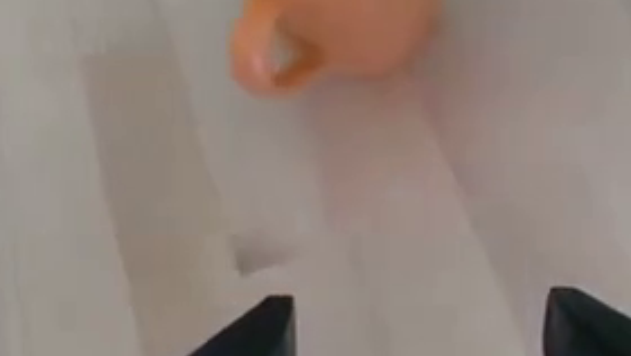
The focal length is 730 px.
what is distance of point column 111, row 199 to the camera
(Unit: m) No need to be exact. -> 0.32 meters.
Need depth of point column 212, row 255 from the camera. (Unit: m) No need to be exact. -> 0.30 meters.
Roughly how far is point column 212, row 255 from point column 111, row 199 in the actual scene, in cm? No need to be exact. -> 5 centimeters.
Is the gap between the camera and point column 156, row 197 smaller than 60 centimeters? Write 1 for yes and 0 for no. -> 1
